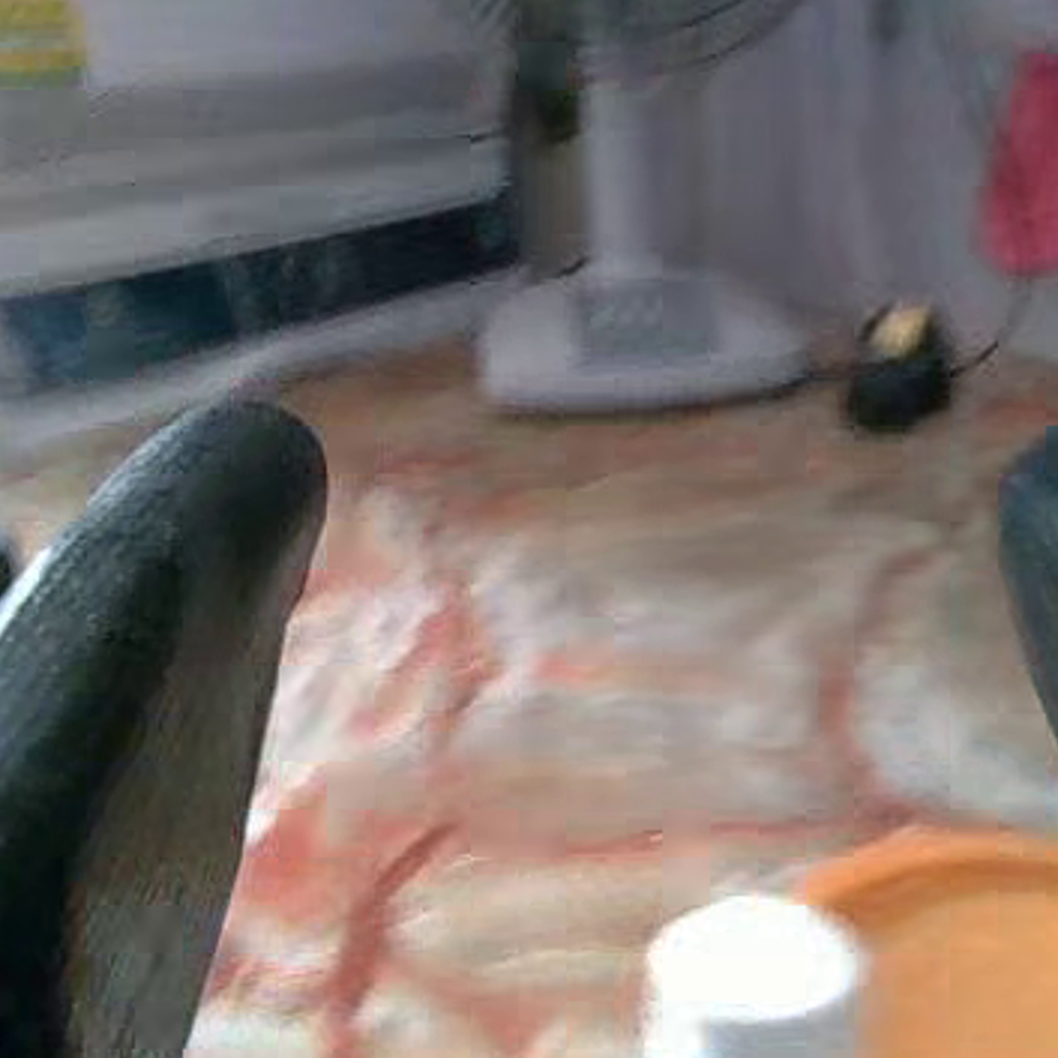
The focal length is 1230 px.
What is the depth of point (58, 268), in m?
0.96
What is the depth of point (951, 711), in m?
0.48
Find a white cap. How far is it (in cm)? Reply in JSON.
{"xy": [756, 978], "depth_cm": 19.1}
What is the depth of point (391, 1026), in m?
0.35
